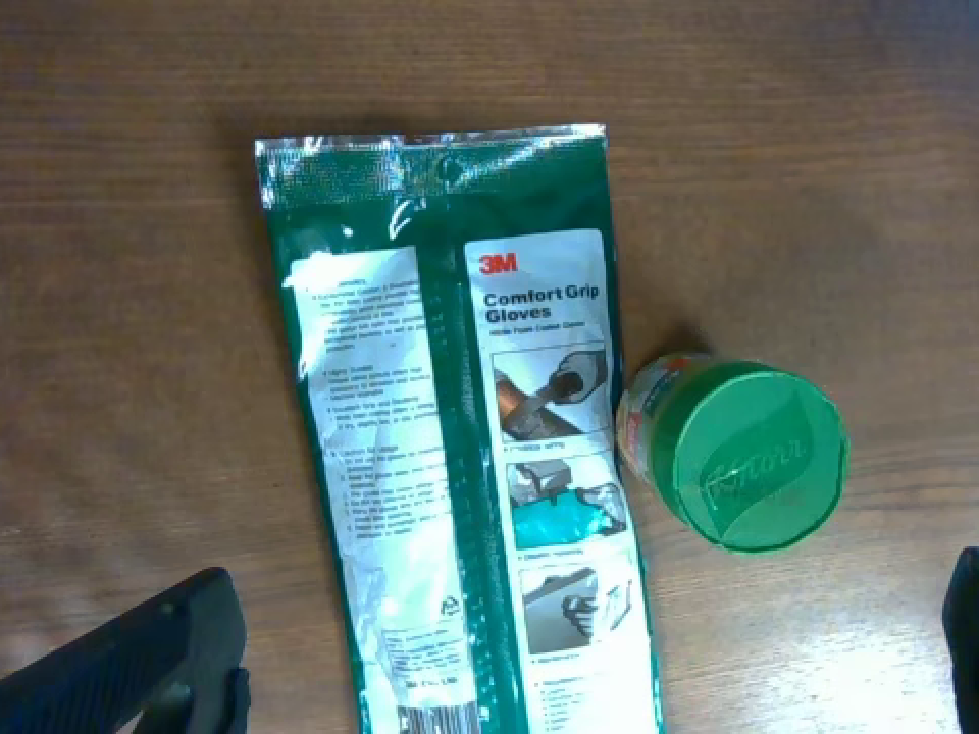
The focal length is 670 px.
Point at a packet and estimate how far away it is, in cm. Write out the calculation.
Location: (443, 231)
Endpoints: (313, 450), (610, 421)
Size in the image = sqrt((610 - 313)^2 + (450 - 421)^2) = 298 px
True size ≈ 12.4 cm
Distance = focal length * true size / size in the image = 670 * 12.4 / 298 = 27.9 cm
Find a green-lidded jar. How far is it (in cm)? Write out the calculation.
Location: (733, 437)
Endpoints: (701, 536), (759, 363)
Size in the image = sqrt((759 - 701)^2 + (536 - 363)^2) = 182 px
True size ≈ 6.2 cm
Distance = focal length * true size / size in the image = 670 * 6.2 / 182 = 22.8 cm
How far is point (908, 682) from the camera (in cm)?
34.5
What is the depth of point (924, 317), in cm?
32.6
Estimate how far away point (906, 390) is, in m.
0.33
